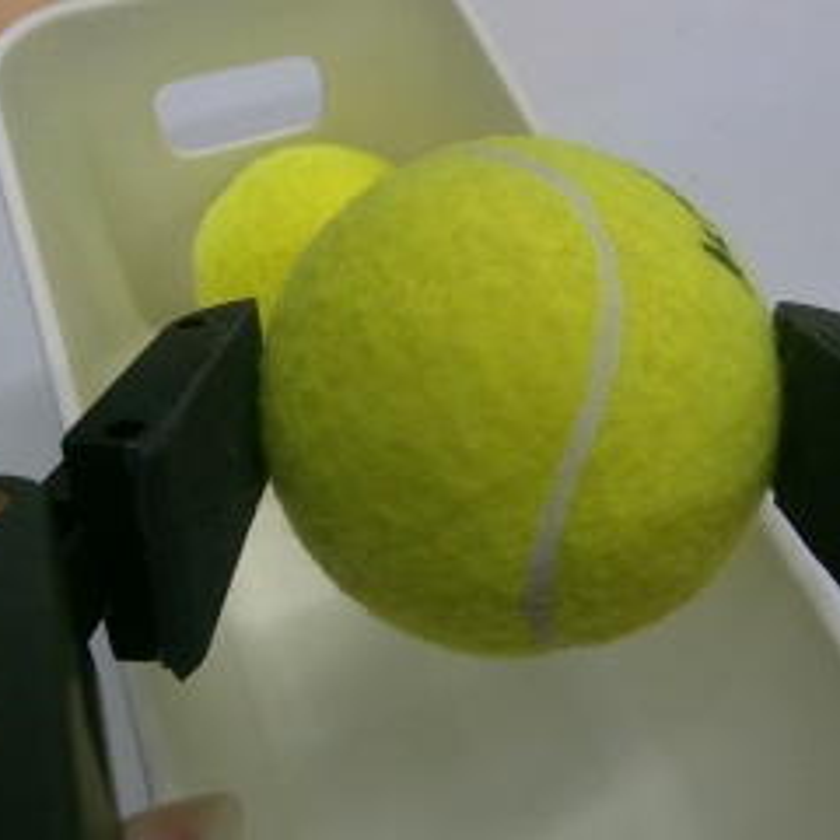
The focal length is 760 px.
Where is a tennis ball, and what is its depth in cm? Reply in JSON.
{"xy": [519, 372], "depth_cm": 6.6}
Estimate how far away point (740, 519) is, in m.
0.081
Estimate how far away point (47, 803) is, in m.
0.045
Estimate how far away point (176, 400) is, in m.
0.076
